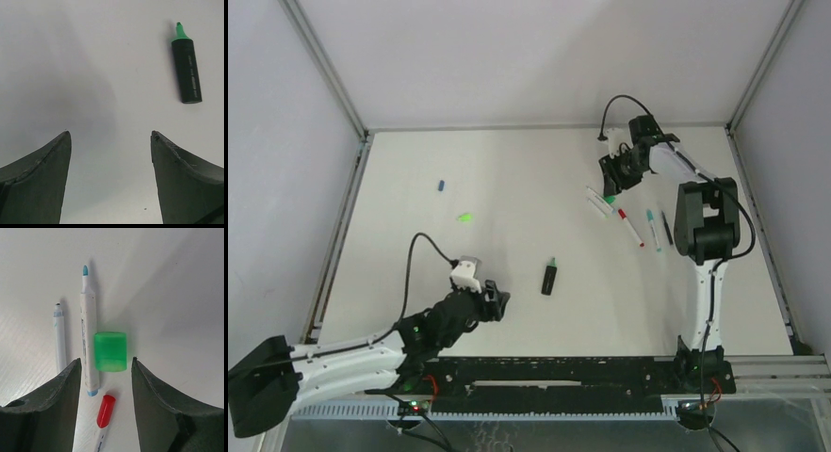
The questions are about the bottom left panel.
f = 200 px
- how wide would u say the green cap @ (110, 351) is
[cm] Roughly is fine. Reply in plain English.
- The breadth of the green cap @ (110, 351) is about 3 centimeters.
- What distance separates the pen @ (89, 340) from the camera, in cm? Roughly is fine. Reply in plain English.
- The pen @ (89, 340) lies at roughly 17 centimeters from the camera.
